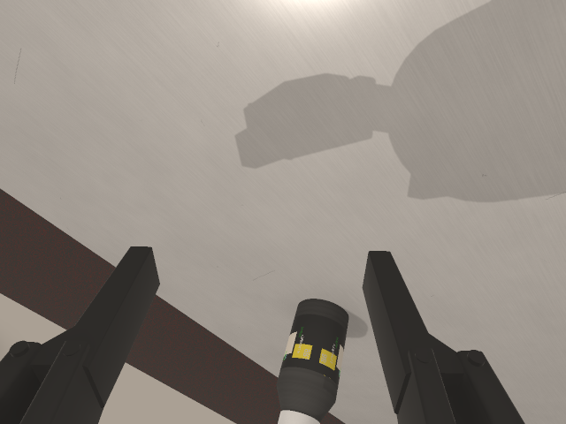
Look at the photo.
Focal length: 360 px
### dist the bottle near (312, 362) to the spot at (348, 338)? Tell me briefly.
Just about 8.6 cm.

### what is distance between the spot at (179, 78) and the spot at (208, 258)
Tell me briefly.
~16.3 cm

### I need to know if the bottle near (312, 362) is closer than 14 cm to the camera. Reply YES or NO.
NO

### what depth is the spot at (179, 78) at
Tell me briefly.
It's about 18.4 cm away.

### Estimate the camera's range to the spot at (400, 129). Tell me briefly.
Approximately 17.1 cm.

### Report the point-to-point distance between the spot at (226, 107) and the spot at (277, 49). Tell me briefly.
I get 4.4 cm.

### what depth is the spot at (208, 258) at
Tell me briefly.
Approximately 30.5 cm.

